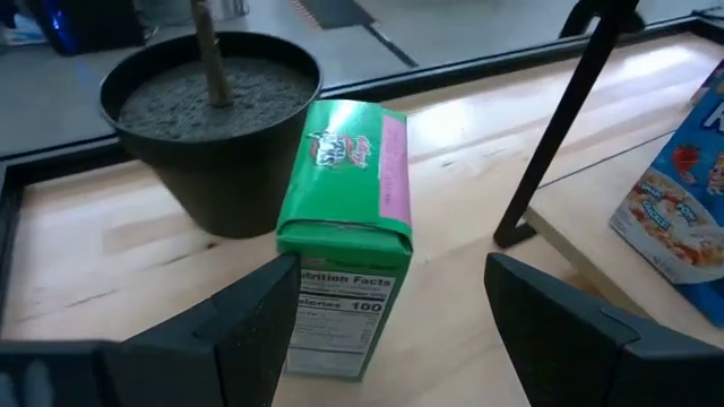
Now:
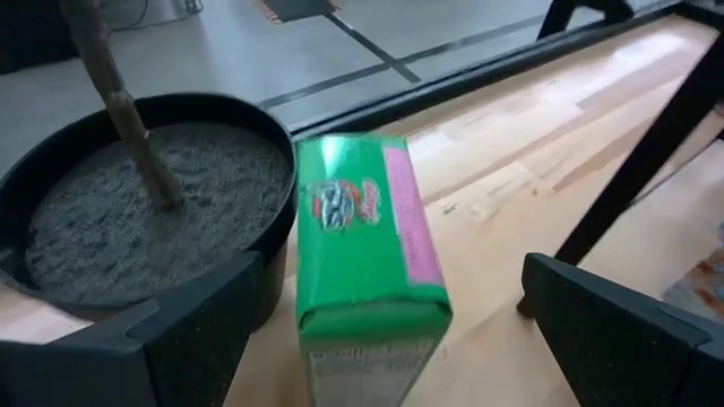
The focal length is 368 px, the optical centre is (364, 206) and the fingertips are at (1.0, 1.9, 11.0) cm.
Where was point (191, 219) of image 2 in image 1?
[238, 115]
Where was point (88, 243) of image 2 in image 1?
[163, 121]
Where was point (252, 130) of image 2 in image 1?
[290, 67]
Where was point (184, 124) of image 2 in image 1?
[238, 58]
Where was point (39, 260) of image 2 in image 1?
[129, 127]
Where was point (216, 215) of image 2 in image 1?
[257, 114]
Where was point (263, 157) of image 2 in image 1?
[296, 83]
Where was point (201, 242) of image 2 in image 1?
[244, 129]
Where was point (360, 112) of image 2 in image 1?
[378, 81]
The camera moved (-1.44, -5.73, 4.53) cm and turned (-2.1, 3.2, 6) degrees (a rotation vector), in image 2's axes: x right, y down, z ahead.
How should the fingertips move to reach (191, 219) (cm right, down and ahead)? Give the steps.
Same point in image 1: (238, 115)
Lens distortion: small
Without the rotation = (238, 115) rotated by (2.1, -3.2, -6) degrees = (203, 114)
Parallax in y = 114 - 219 = -105 px
Pixels from centre = 114 - 206 = -92 px
Depth = (focal length * move down - pixels from centre * move ahead) / parallax = (368 * (-5.73) - (-92) * 4.53) / (-105) = (-2108.64 - (-416.76)) / (-105) = -1691.88 / (-105) = 16.1 cm
Right of the camera = (x - centre x) * depth / focal length = (191 - 364) * 16.1 / 368 = -7.6 cm
Down from the camera = (y - centre y) * depth / focal length = (219 - 206) * 16.1 / 368 = 0.6 cm
Offset = (right, down, depth) - fingertips = (-7.6, 0.6, 16.1) - (1.0, 1.9, 11.0) = (-8.6, -1.3, 5.1) cm
Between the fingers? no
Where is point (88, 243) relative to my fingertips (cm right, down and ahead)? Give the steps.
Same point in image 1: (163, 121)
Lens distortion: small
Without the rotation = (163, 121) rotated by (2.1, -3.2, -6) degrees = (125, 127)
Parallax in y = 127 - 243 = -116 px
Pixels from centre = 127 - 206 = -79 px
Depth = (focal length * move down - pixels from centre * move ahead) / parallax = (368 * (-5.73) - (-79) * 4.53) / (-116) = (-2108.64 - (-357.87)) / (-116) = -1750.77 / (-116) = 15.1 cm
Right of the camera ~ -11.5 cm
Down from the camera ~ 1.5 cm
Offset = (right, down, depth) - fingertips = (-11.5, 1.5, 15.1) - (1.0, 1.9, 11.0) = (-12.5, -0.4, 4.1) cm
Between the fingers? no
